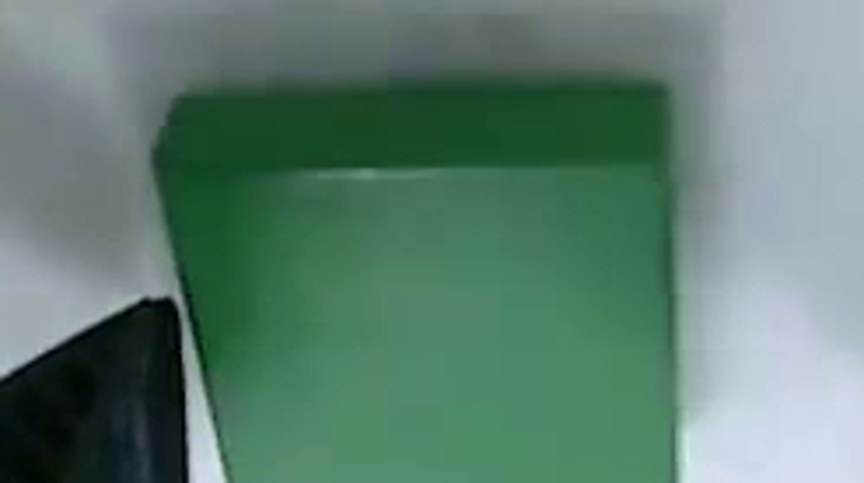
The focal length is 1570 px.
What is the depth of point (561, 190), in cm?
10.6
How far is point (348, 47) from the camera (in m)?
0.112
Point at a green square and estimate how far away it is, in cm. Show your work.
Location: (432, 299)
Edges: (187, 302), (676, 302)
Size in the image = 676 - 187 = 489 px
Real size ~ 3.5 cm
Distance = focal length * real size / size in the image = 1570 * 3.5 / 489 = 11.2 cm
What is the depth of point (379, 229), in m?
0.111
